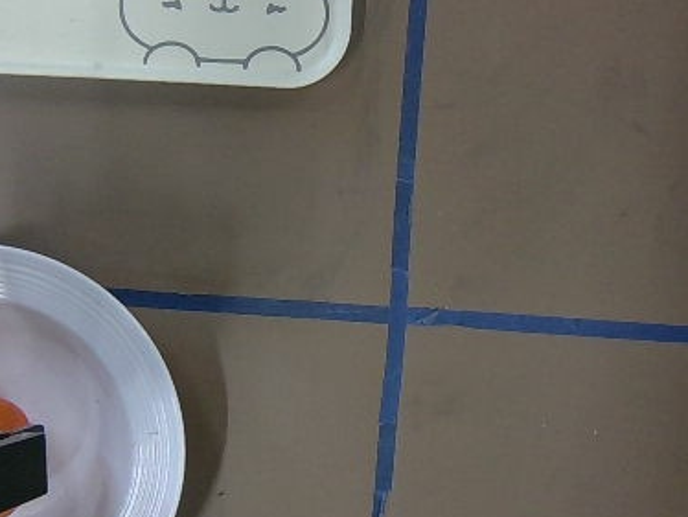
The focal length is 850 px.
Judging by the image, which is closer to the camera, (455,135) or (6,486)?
(6,486)

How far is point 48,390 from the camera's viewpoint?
488 millimetres

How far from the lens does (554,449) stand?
1.611 ft

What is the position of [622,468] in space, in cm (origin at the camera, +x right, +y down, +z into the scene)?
(16.1, 12.2, 49.1)

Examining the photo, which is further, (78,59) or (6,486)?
(78,59)

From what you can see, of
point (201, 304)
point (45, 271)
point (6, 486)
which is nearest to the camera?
point (6, 486)

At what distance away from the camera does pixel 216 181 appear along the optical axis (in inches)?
19.01

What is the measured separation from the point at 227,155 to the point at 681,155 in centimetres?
25.8

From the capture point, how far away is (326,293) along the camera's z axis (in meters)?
0.487

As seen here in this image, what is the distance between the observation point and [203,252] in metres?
0.486

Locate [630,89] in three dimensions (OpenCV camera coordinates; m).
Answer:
(0.162, -0.096, 0.476)

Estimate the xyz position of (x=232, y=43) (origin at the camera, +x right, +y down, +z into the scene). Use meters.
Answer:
(-0.062, -0.121, 0.475)

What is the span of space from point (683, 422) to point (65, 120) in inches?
15.48

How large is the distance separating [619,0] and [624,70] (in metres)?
0.039

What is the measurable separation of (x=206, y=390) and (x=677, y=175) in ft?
0.970

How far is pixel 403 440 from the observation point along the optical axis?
19.37 inches

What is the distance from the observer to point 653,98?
476 mm

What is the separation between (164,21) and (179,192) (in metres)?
0.096

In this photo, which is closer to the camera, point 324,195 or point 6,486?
point 6,486

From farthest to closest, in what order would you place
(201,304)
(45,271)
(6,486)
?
(201,304), (45,271), (6,486)

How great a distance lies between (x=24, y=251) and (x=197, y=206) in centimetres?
9.5

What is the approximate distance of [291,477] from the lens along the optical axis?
0.494 meters

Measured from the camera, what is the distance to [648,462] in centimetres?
49.1
